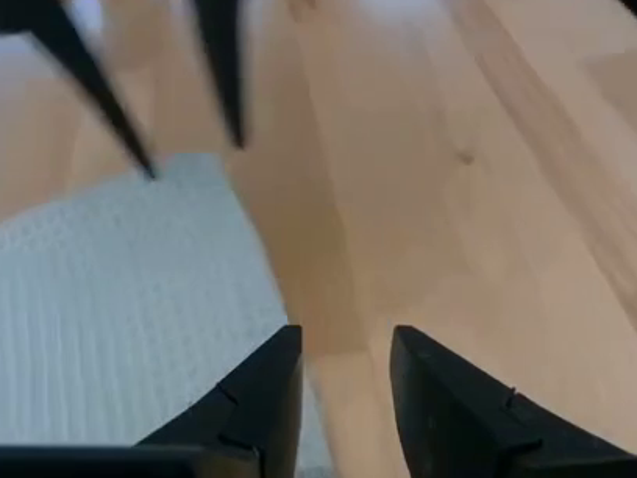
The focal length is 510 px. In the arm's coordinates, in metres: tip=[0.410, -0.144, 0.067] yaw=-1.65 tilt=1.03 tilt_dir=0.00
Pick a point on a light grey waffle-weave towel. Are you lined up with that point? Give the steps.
Light grey waffle-weave towel: pixel (55, 330)
Where the gripper would land if it went straight down: (363, 464)
Error right in the picture: about -0.130 m
Error up in the picture: about 0.062 m
Picture right, in the arm's axes = (cos(yaw), sin(yaw)) = (cos(-1.65), sin(-1.65)) = (-0.079, -0.997)
Picture up, in the arm's axes = (-sin(yaw), cos(yaw)) = (0.997, -0.079)
Move = error right * picture right + error up * picture up = -0.130 * (-0.079, -0.997) + 0.062 * (0.997, -0.079) = (0.072, 0.125) m
Goal = tip + move = (0.410, -0.144) + (0.072, 0.125) = (0.482, -0.019) m
Distance to move = sqrt(0.072^2 + 0.125^2) = 0.144 m
Lined up (within 0.02 m)? 0.144 >= 0.02, so no
